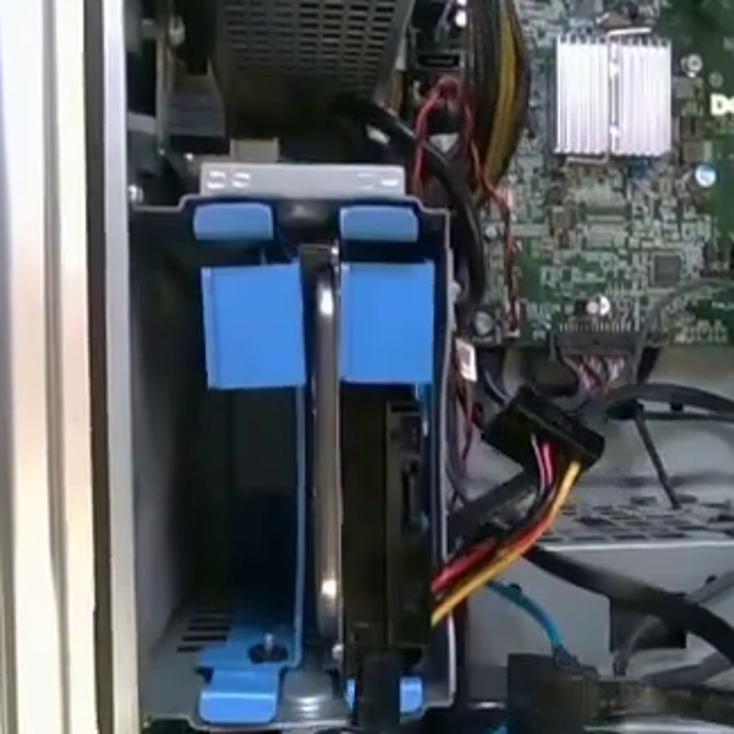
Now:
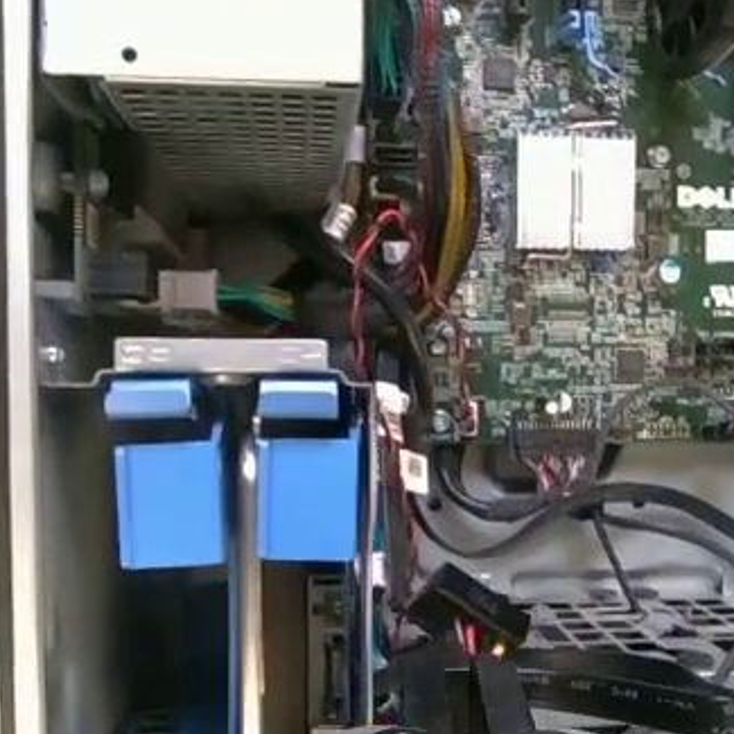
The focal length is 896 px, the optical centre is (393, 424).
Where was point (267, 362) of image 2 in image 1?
[346, 189]
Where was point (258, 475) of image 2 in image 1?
[337, 304]
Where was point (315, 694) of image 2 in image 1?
[392, 523]
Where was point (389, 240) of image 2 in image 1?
[437, 133]
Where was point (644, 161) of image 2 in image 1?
[678, 69]
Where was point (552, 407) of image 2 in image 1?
[591, 308]
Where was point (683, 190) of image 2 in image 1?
[715, 98]
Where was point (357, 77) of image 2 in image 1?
out of view
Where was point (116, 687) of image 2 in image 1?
[177, 563]
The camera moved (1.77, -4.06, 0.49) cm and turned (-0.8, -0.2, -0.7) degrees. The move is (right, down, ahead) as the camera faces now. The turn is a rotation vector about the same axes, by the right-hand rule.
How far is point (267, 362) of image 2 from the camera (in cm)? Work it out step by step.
In image 1: (346, 189)
Lens distortion: small
With the camera's turn undone = (346, 189) rotated by (0.8, 0.2, 0.7) degrees = (352, 175)
Parallax in y = 175 - 362 = -187 px
Pixels from centre = 175 - 424 = -249 px
Depth = (focal length × move down - pixels from centre × move ahead) / parallax = (896 × (-4.06) - (-249) × 0.49) / (-187) = (-3637.76 - (-122.01)) / (-187) = -3515.75 / (-187) = 18.8 cm
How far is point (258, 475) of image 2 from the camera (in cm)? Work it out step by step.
In image 1: (337, 304)
Lens distortion: small
With the camera's turn undone = (337, 304) rotated by (0.8, 0.2, 0.7) degrees = (342, 291)
Parallax in y = 291 - 475 = -184 px
Pixels from centre = 291 - 424 = -133 px
Depth = (focal length × move down - pixels from centre × move ahead) / parallax = (896 × (-4.06) - (-133) × 0.49) / (-184) = (-3637.76 - (-65.17)) / (-184) = -3572.59 / (-184) = 19.4 cm
